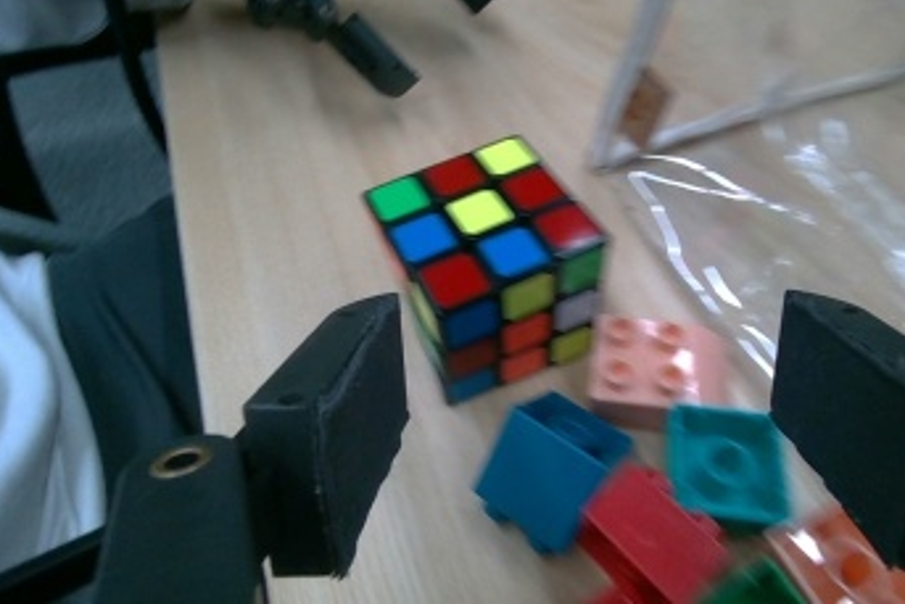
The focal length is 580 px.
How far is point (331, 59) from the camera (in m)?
0.318
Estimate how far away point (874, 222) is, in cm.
24.4
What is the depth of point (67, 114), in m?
1.269
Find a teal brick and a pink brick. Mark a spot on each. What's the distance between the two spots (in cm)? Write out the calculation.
Teal brick: pixel (726, 460), depth ~ 16.4 cm
Pink brick: pixel (642, 362), depth ~ 18.2 cm
Offset across the image ~ 3.3 cm
Depth offset = 18.2 - 16.4 = 1.8 cm
Straight-line distance = sqrt(offset across the image**2 + depth offset**2) = sqrt(3.3**2 + 1.8**2) = 3.8 cm
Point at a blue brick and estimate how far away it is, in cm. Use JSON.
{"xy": [547, 468], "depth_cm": 15.6}
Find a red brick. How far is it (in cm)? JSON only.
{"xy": [650, 531], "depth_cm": 14.0}
